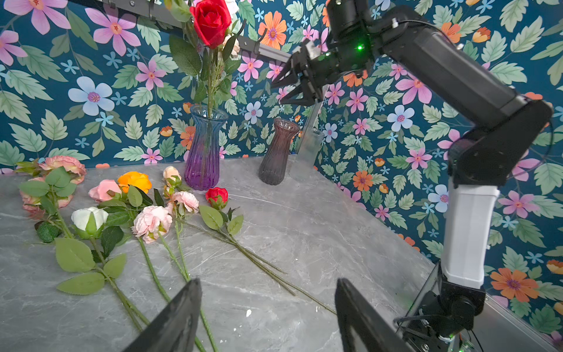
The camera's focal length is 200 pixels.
Question: hmm, the red rose at (212,16)... left of my hand or right?
Answer: left

Question: What distance is the red rose at (212,16) from the camera at?
Answer: 11.9 inches

Question: How much should the hand move up or down, in its own frame, to line up with the red rose at (212,16)?
Answer: up 6.3 inches

